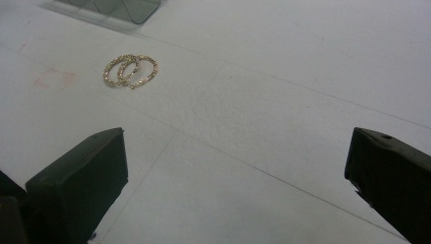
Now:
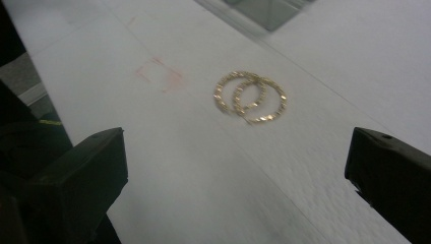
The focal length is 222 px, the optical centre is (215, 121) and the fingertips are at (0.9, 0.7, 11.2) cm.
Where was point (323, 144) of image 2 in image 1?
[187, 84]
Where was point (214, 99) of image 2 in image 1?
[104, 81]
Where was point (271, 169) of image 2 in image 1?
[153, 111]
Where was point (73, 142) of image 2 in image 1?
out of view
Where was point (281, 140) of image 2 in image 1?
[157, 91]
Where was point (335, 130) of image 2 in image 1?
[193, 72]
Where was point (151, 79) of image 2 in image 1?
[49, 84]
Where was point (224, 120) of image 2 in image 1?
[113, 92]
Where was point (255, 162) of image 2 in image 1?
[141, 111]
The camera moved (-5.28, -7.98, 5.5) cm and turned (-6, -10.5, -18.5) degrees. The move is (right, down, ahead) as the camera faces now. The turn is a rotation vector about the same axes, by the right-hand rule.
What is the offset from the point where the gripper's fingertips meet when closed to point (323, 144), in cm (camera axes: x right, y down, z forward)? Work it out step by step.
Match in image 1: (187, 84)
Lens distortion: small
With the camera's turn undone = (187, 84) rotated by (6, 10.5, 18.5) degrees = (244, 59)
Shift in y = 59 − 144 = -85 px
Pixels from centre = 59 − 121 = -62 px
Depth = (focal length × move down − pixels from centre × move ahead) ÷ shift = (222 × (-7.98) − (-62) × 5.5) ÷ (-85) = (-1771.56 − (-341)) ÷ (-85) = -1430.56 ÷ (-85) = 16.8 cm
Right of the camera = (x − centre x) × depth ÷ focal length = (323 − 215) × 16.8 ÷ 222 = 8.2 cm
Down from the camera = (y − centre y) × depth ÷ focal length = (144 − 121) × 16.8 ÷ 222 = 1.7 cm
Offset = (right, down, depth) − fingertips = (8.2, 1.7, 16.8) − (0.9, 0.7, 11.2) = (7.3, 1.0, 5.6) cm
Would closing now pinch that exact spot? no
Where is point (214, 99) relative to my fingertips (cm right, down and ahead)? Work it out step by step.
Match in image 1: (104, 81)
Lens distortion: small
With the camera's turn undone = (104, 81) rotated by (6, 10.5, 18.5) degrees = (169, 34)
Shift in y = 34 − 99 = -65 px
Pixels from centre = 34 − 121 = -87 px
Depth = (focal length × move down − pixels from centre × move ahead) ÷ shift = (222 × (-7.98) − (-87) × 5.5) ÷ (-65) = (-1771.56 − (-478.5)) ÷ (-65) = -1293.06 ÷ (-65) = 19.9 cm
Right of the camera = (x − centre x) × depth ÷ focal length = (214 − 215) × 19.9 ÷ 222 = -0.1 cm
Down from the camera = (y − centre y) × depth ÷ focal length = (99 − 121) × 19.9 ÷ 222 = -2.0 cm
Offset = (right, down, depth) − fingertips = (-0.1, -2.0, 19.9) − (0.9, 0.7, 11.2) = (-1.0, -2.7, 8.7) cm
Would closing now pinch that exact spot? no
